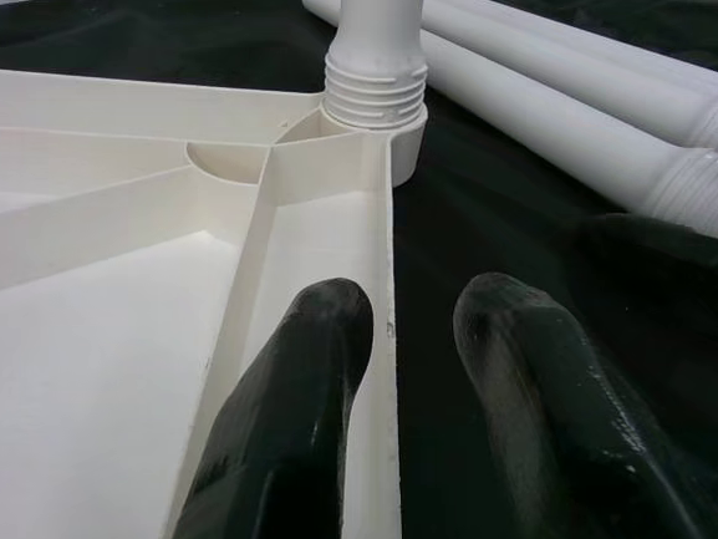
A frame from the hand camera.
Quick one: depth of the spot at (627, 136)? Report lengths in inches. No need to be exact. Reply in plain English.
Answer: Seen from the camera, the spot at (627, 136) lies at a depth of 10 inches.
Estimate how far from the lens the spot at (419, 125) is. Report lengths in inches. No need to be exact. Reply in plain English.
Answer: Looking through the camera, the spot at (419, 125) is about 10 inches away.
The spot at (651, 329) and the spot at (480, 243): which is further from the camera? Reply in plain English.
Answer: In this photo, of the spot at (651, 329) and the spot at (480, 243), the more distant one is the spot at (480, 243).
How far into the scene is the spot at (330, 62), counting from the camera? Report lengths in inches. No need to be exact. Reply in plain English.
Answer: The camera sees the spot at (330, 62) at a depth of 9 inches.
